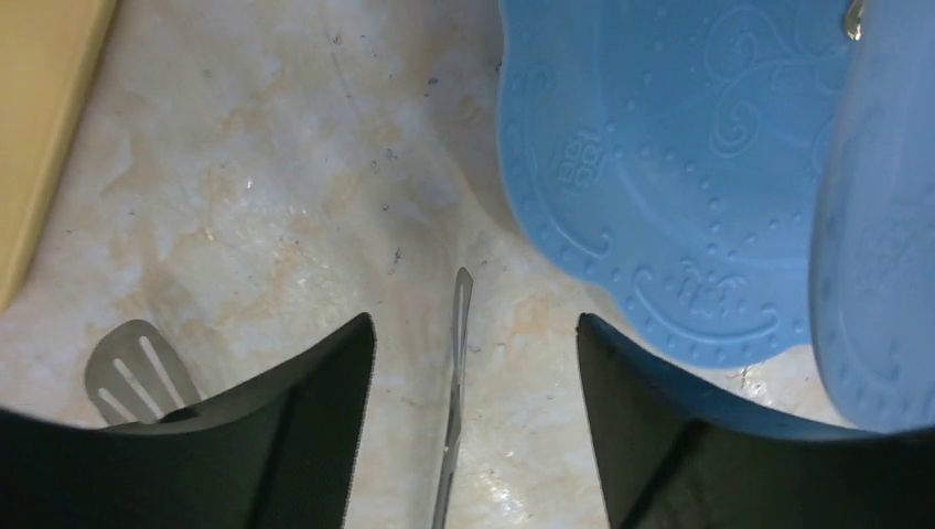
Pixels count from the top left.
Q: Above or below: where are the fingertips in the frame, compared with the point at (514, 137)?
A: below
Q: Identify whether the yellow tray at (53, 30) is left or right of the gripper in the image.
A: left
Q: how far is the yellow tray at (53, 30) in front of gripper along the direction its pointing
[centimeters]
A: 5.8
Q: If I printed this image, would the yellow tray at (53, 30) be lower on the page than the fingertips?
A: no
